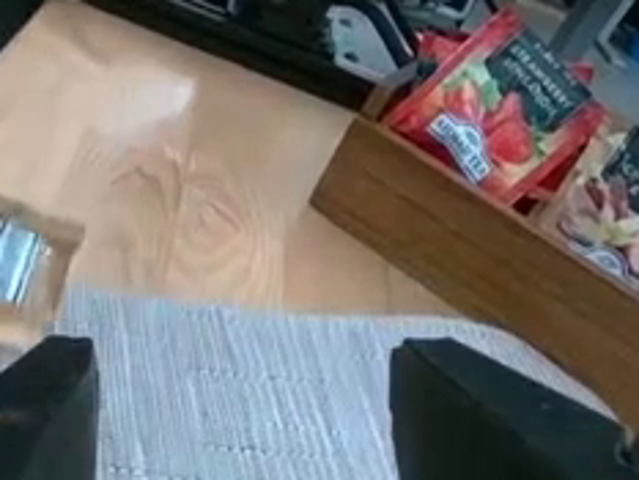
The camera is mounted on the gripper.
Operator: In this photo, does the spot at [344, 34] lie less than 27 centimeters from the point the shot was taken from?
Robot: No.
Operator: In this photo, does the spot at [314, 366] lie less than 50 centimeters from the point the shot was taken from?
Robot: Yes.
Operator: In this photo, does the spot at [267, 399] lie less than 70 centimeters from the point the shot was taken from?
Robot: Yes.
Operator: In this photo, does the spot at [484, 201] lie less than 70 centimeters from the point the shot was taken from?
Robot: Yes.
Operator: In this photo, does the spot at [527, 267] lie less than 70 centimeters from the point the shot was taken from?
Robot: Yes.
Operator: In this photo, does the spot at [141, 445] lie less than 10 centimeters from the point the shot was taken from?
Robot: No.
